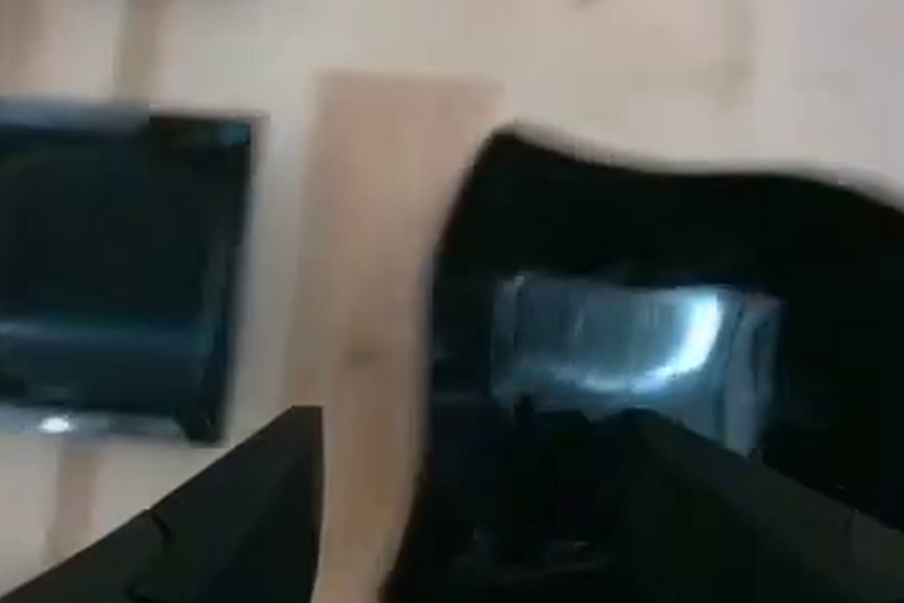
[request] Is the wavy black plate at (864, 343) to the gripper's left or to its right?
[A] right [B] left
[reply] A
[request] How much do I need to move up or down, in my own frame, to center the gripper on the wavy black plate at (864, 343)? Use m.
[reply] Up: 0.001 m.
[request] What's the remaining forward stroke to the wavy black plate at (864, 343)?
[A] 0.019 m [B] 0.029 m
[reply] B
